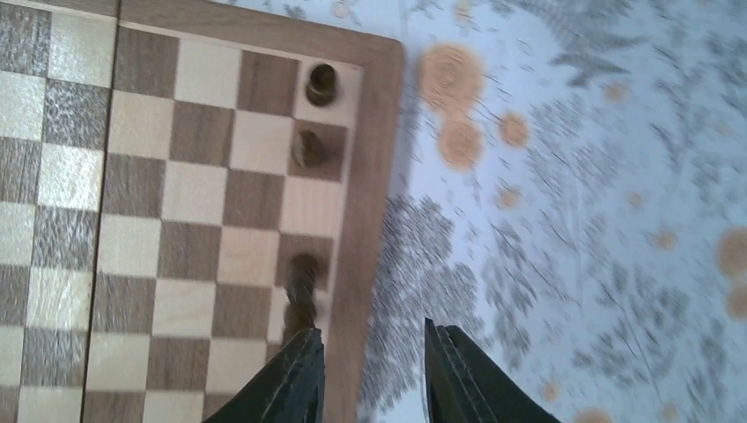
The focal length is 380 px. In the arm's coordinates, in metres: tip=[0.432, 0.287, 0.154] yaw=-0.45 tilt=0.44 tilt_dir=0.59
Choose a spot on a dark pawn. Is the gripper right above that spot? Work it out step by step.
Dark pawn: at (322, 77)
Spot straight below the gripper: (336, 263)
Error right in the picture ≈ -0.008 m
Error up in the picture ≈ 0.093 m
Picture right, in the arm's axes = (cos(yaw), sin(yaw)) = (cos(-0.45), sin(-0.45)) = (0.900, -0.435)
Picture up, in the arm's axes = (-sin(yaw), cos(yaw)) = (0.435, 0.900)
Move = error right · picture right + error up · picture up = -0.008 · (0.900, -0.435) + 0.093 · (0.435, 0.900) = (0.033, 0.087) m
New position = tip + move = (0.432, 0.287) + (0.033, 0.087) = (0.465, 0.374) m
Distance to move = √(0.033² + 0.087²) = 0.093 m
Lined up (within 0.02 m)? 0.093 ≥ 0.02, so no
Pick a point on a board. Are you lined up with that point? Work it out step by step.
Board: at (164, 206)
Spot straight below the gripper: (336, 263)
Error right in the picture ≈ -0.089 m
Error up in the picture ≈ 0.034 m
Picture right, in the arm's axes = (cos(yaw), sin(yaw)) = (cos(-0.45), sin(-0.45)) = (0.900, -0.435)
Picture up, in the arm's axes = (-sin(yaw), cos(yaw)) = (0.435, 0.900)
Move = error right · picture right + error up · picture up = -0.089 · (0.900, -0.435) + 0.034 · (0.435, 0.900) = (-0.065, 0.069) m
New position = tip + move = (0.432, 0.287) + (-0.065, 0.069) = (0.367, 0.356) m
Distance to move = √((-0.065)² + 0.069²) = 0.095 m
Lined up (within 0.02 m)? 0.095 ≥ 0.02, so no
